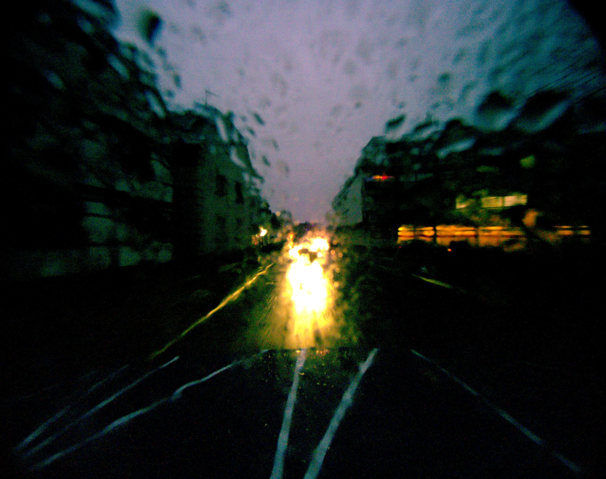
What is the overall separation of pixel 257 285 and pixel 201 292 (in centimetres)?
210

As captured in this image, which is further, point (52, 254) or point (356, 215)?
point (356, 215)

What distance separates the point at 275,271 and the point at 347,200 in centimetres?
2504

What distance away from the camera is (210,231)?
1126 centimetres

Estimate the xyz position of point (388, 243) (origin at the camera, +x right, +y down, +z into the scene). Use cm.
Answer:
(981, 19, 2485)

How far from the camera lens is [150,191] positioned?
7.70 metres

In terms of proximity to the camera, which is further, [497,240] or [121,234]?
[497,240]

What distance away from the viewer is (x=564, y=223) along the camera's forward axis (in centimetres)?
1955

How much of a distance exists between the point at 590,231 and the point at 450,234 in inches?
401

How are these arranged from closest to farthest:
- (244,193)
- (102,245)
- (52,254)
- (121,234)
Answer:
(52,254)
(102,245)
(121,234)
(244,193)

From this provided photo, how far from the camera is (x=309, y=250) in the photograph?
18654 millimetres

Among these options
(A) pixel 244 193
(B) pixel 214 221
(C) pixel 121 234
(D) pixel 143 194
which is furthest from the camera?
(A) pixel 244 193

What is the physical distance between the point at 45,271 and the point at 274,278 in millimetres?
6760

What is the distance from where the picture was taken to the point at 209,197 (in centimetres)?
1114

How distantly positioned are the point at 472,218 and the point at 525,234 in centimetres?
534

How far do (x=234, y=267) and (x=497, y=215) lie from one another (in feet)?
84.0

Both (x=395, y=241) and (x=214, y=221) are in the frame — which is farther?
(x=395, y=241)

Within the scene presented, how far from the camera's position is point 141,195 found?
24.0 ft

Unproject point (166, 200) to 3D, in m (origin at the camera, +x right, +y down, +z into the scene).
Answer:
(-5.46, -1.65, 8.42)

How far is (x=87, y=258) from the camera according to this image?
5686 millimetres

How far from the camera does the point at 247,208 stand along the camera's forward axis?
1653 cm

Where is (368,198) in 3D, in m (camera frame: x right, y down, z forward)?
(7.03, -4.77, 23.45)

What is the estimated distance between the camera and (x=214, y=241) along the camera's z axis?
1167cm
